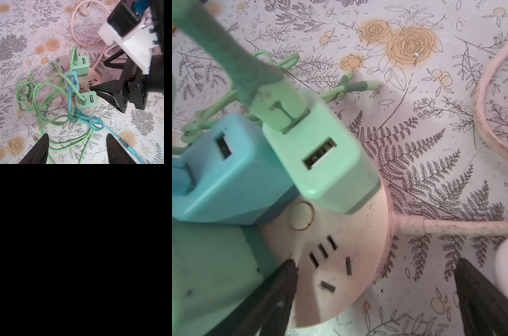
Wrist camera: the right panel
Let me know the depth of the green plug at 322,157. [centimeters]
6.8 cm
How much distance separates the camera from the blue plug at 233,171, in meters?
0.079 m
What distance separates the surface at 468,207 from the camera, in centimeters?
10.7 cm
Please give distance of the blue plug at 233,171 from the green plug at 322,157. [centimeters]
3.5 cm
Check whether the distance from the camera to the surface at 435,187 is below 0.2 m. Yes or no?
yes
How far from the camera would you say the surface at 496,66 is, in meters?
0.117 m
